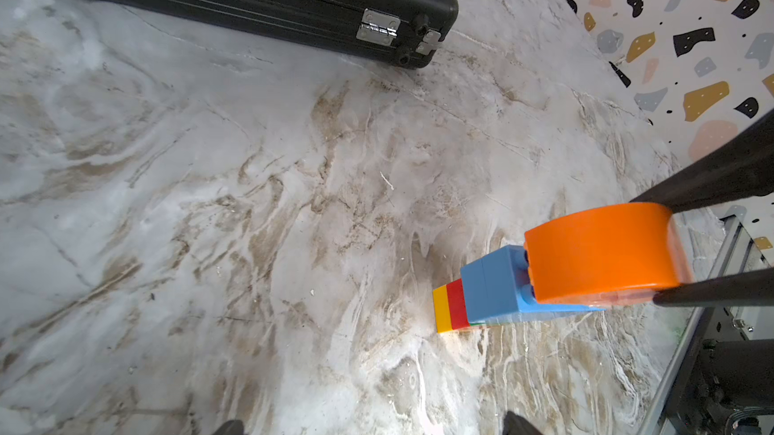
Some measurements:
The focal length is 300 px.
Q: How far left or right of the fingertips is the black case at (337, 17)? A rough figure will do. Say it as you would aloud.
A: One inch left.
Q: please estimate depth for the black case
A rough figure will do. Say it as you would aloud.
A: Nine inches.
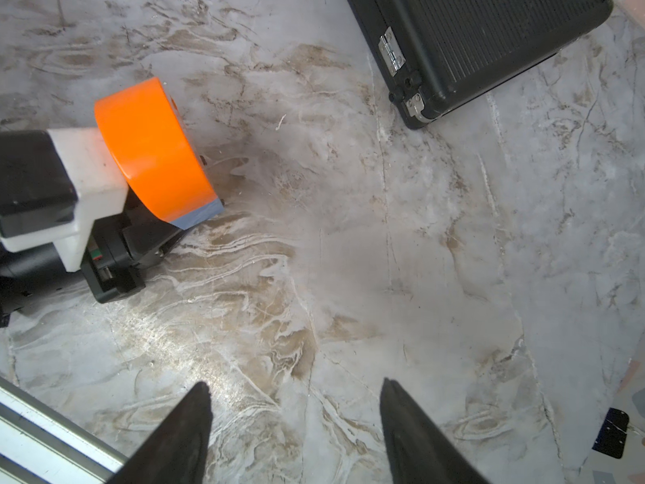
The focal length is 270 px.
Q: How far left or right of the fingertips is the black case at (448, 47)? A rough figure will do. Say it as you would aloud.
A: Five inches right.
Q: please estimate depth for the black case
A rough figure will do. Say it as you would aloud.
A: Nine inches.
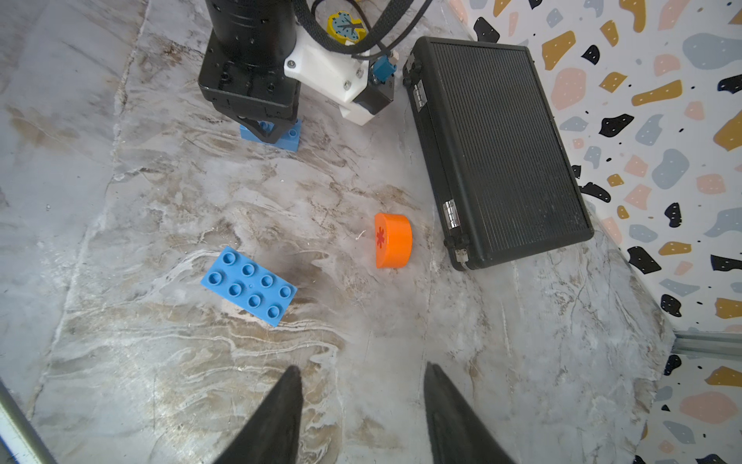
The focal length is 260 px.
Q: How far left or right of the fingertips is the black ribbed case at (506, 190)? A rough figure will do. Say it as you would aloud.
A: Seven inches right.
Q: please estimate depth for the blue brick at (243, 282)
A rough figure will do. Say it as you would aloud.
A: Eight inches.
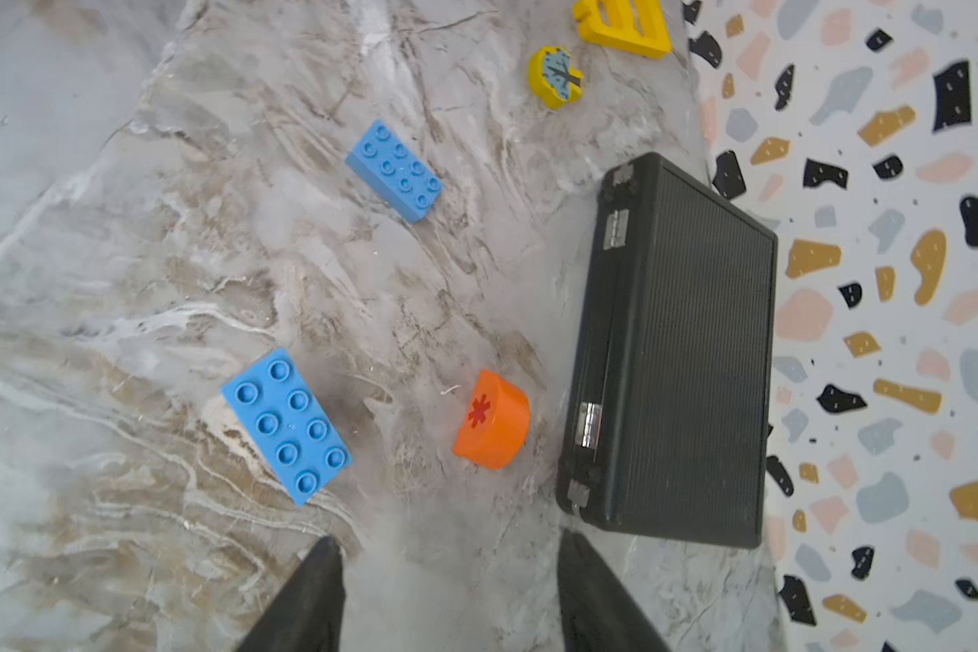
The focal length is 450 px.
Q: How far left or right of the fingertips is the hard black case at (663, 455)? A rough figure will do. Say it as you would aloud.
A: Seven inches right.
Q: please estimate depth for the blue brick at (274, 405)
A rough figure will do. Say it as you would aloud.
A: Eight inches.
